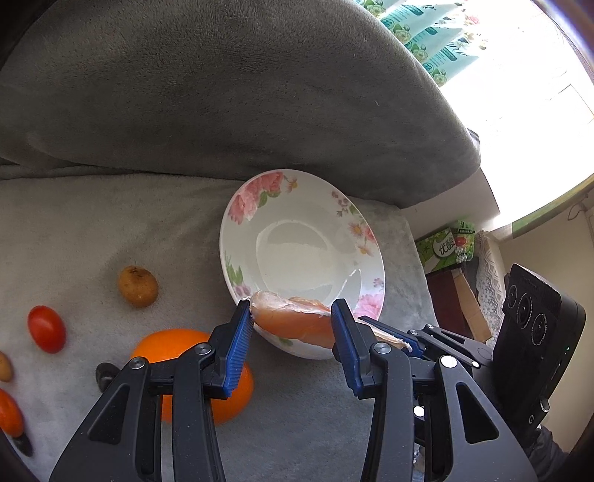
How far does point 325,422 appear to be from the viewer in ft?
0.550

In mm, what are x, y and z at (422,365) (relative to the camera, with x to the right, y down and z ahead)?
(50, 46, 69)

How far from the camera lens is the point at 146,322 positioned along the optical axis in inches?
5.22

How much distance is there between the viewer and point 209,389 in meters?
0.063

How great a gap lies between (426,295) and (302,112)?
1.124 feet

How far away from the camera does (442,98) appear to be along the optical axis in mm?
154

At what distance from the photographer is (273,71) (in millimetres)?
114

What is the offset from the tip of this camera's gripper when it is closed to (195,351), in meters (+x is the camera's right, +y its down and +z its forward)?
(-0.037, 0.005, -0.056)

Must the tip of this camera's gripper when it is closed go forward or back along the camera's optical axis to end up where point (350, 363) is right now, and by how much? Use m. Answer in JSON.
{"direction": "back", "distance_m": 0.054}

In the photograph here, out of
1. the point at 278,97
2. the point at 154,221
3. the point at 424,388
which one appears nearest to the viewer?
the point at 424,388

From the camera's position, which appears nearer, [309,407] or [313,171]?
[309,407]

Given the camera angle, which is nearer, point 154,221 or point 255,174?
point 154,221

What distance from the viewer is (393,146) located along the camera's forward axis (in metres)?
0.216

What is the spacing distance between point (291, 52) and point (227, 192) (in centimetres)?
14.2

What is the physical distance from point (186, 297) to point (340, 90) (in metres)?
0.197

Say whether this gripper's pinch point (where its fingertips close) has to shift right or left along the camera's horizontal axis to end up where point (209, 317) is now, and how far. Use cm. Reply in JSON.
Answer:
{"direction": "left", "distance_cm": 6.3}

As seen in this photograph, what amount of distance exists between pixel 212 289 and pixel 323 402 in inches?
5.75

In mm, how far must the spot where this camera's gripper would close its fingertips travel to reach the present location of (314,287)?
92

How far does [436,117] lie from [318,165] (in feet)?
0.470

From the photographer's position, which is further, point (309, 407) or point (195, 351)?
point (309, 407)

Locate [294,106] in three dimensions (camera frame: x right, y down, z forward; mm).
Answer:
(1, -107, 151)

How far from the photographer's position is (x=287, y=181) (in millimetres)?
221

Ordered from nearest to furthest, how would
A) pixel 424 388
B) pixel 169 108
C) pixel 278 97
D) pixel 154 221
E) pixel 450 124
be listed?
pixel 424 388
pixel 169 108
pixel 278 97
pixel 154 221
pixel 450 124

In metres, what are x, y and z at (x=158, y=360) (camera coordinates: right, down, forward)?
(-0.068, 0.058, 0.091)

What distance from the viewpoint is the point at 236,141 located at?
0.177m

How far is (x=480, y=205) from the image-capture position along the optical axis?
0.492 m

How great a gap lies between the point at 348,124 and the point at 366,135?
0.090 feet
